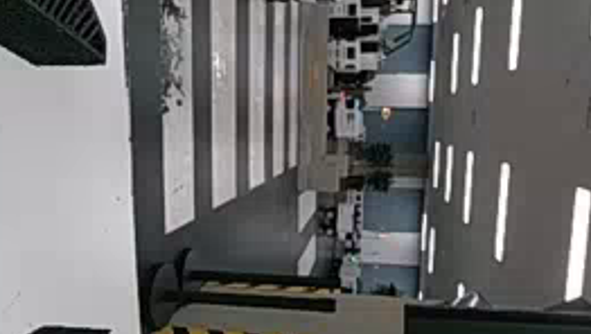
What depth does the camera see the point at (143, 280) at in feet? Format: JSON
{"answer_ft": 7.4}

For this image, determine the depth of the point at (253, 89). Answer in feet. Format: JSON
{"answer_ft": 13.8}

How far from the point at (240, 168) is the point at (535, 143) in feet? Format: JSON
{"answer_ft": 10.5}

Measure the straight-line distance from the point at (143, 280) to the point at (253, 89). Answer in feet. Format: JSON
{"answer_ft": 7.6}

